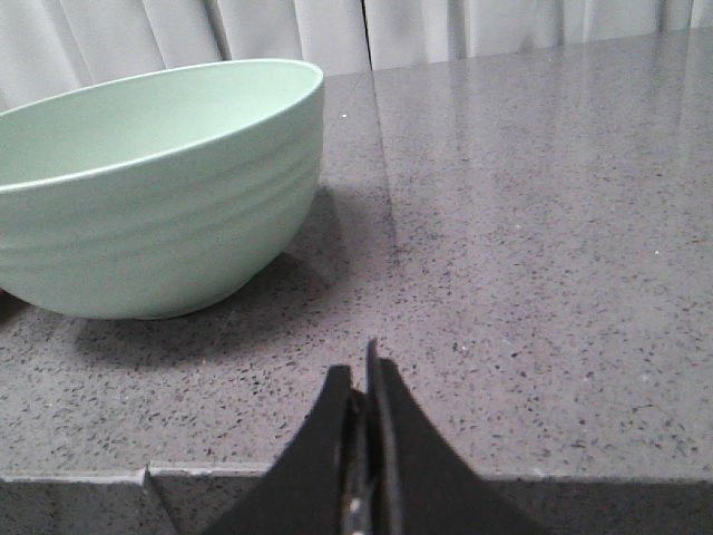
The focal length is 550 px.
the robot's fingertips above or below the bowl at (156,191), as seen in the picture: Below.
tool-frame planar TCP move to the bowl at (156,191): Left 8 centimeters / up 2 centimeters.
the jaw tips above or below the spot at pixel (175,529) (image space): Above.
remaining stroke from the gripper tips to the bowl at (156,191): 10 centimeters.
